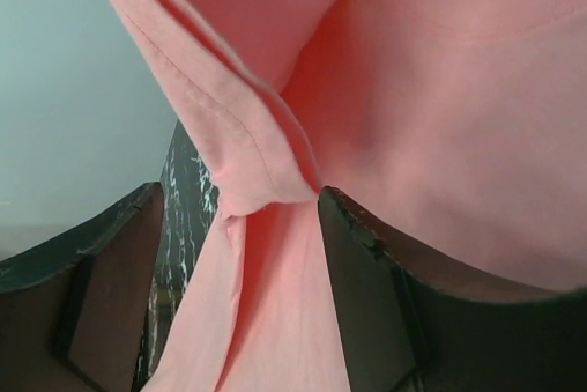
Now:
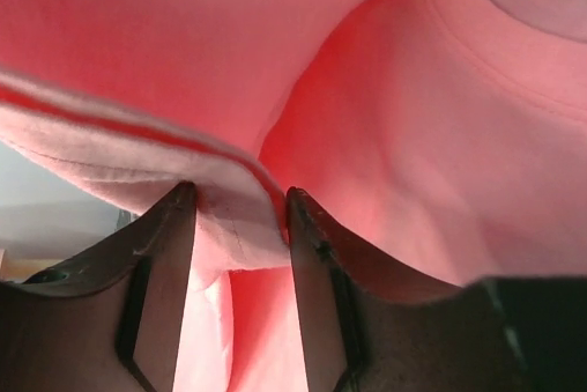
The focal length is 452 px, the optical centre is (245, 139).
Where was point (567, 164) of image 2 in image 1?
[468, 71]
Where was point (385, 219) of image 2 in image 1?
[356, 155]
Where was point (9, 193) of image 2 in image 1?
[43, 212]
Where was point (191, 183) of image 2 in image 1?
moved
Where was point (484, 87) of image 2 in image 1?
[421, 36]
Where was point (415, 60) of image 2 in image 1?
[379, 31]
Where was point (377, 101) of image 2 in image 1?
[353, 69]
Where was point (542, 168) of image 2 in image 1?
[454, 79]
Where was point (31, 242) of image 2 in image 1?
hidden
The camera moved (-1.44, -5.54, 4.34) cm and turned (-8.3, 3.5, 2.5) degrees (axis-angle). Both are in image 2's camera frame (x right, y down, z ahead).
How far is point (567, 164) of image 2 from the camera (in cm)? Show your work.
In image 1: (468, 71)
Lens distortion: small
Corrected for the turn = (468, 71) rotated by (8.3, -3.5, -2.5) degrees = (437, -4)
Parallax in y = -4 - 164 = -168 px
Pixels from centre = -4 - 139 = -143 px
Depth = (focal length · move down - pixels from centre · move ahead) / parallax = (452 · (-5.54) - (-143) · 4.34) / (-168) = (-2504.08 - (-620.62)) / (-168) = -1883.46 / (-168) = 11.2 cm
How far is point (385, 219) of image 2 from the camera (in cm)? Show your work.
In image 1: (356, 155)
Lens distortion: small
Corrected for the turn = (356, 155) rotated by (8.3, -3.5, -2.5) degrees = (327, 85)
Parallax in y = 85 - 219 = -134 px
Pixels from centre = 85 - 139 = -54 px
Depth = (focal length · move down - pixels from centre · move ahead) / parallax = (452 · (-5.54) - (-54) · 4.34) / (-134) = (-2504.08 - (-234.36)) / (-134) = -2269.72 / (-134) = 16.9 cm
